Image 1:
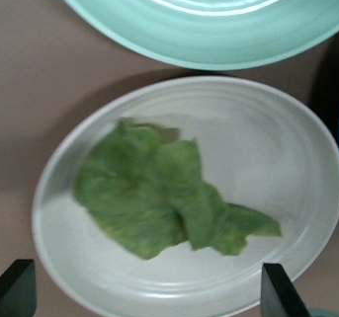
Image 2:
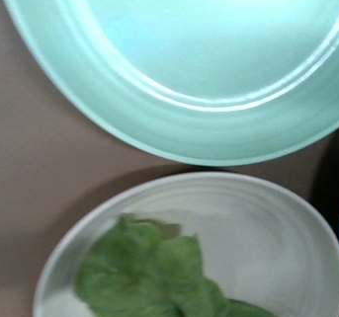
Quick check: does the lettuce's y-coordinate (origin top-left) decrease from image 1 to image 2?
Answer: no
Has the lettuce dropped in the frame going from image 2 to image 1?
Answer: no
